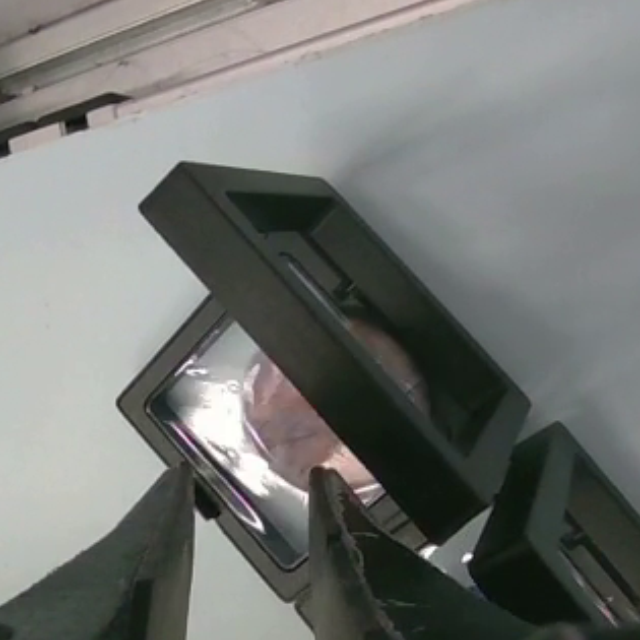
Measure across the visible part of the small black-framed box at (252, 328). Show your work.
Real span ≈ 6.7 cm
Edges: (141, 205), (441, 539)
Span in the image = √((441 - 141)² + (539 - 205)²) = 449 px
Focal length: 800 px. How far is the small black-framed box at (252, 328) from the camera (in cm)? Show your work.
Distance = focal length · real span / span in the image = 800 · 6.7 / 449 = 11.9 cm
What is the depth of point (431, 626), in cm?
7.8
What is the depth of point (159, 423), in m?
0.208
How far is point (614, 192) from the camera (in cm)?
16.1
